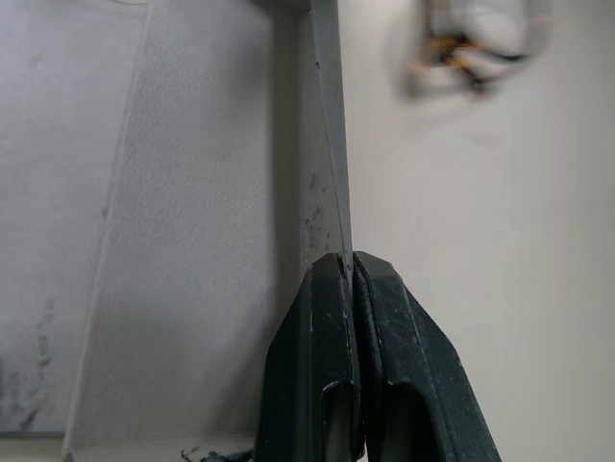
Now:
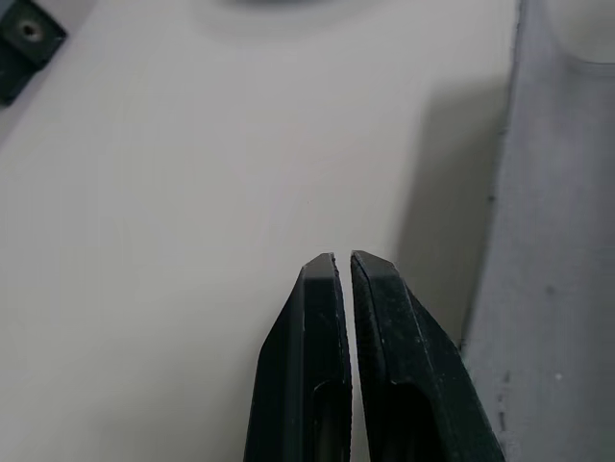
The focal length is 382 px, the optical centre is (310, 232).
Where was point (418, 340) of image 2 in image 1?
on the gripper
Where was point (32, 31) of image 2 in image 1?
out of view
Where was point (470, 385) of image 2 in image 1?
on the gripper
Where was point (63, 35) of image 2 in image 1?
out of view
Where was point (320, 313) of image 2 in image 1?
on the gripper
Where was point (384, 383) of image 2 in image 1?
on the gripper
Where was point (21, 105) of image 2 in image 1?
out of view
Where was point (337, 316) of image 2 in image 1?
on the gripper
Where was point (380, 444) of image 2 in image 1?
on the gripper
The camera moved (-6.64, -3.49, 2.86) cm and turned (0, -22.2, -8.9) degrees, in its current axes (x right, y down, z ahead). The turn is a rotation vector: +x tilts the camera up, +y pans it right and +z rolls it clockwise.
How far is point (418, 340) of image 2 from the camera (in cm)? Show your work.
Same point in image 1: it moves with the camera, so can't triangulate
Depth: about 6.5 cm
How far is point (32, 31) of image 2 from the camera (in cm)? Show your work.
Same point in image 1: out of view, so can't triangulate
Depth: about 30.1 cm
